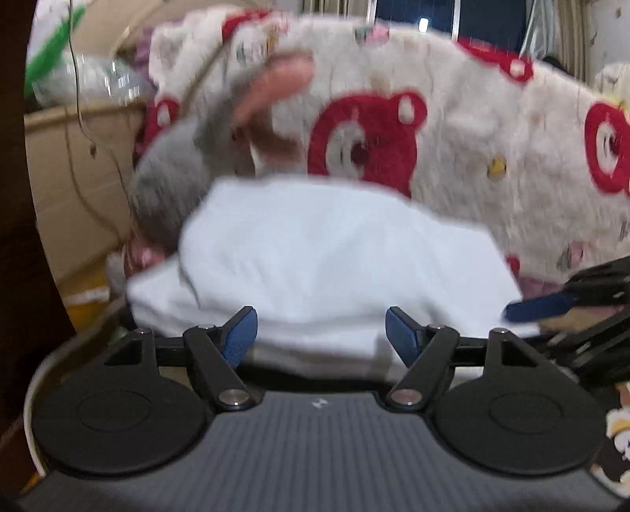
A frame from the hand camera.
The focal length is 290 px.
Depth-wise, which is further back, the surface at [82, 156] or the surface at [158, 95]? Between the surface at [158, 95] and the surface at [82, 156], the one that lies farther from the camera is the surface at [158, 95].
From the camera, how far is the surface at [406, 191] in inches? The distance from the camera to the surface at [406, 191] is 18.9 in.
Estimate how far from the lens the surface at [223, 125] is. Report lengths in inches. From the lens, the surface at [223, 125] is about 12.7 in away.
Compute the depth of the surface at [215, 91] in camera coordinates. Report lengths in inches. In camera coordinates, the surface at [215, 91] has a depth of 19.8 in.
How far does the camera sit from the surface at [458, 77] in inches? The z-distance from the camera to the surface at [458, 77] is 16.6 in.
